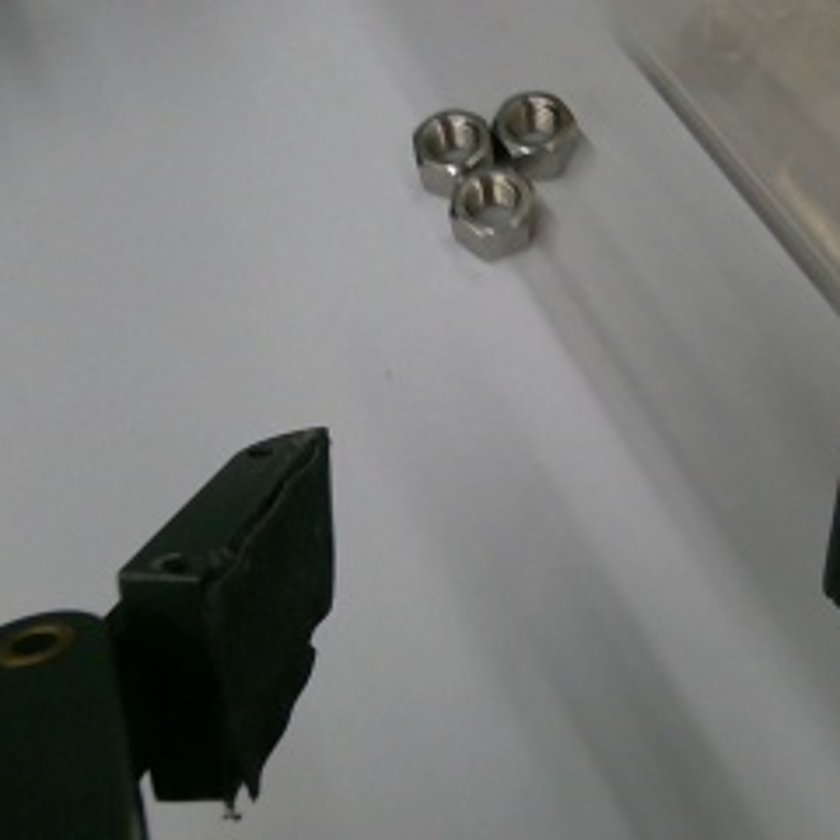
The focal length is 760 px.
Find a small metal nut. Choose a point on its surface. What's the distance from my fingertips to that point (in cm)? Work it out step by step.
Where the fingertips would meet: at (566, 464), depth ≈ 11.2 cm
Small metal nut: at (537, 127), depth ≈ 21.8 cm
Ahead = object depth − fingertip depth = 21.8 − 11.2 = 10.6 cm
Right of the fingertips ≈ 0.0 cm
Down from the fingertips ≈ -9.0 cm
Straight-line distance = √(ahead² + right² + down²) = √(10.6² + 0.0² + (-9.0)²) = 13.9 cm
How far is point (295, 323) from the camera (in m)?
0.203
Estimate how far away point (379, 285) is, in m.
0.205
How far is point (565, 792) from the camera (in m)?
0.157
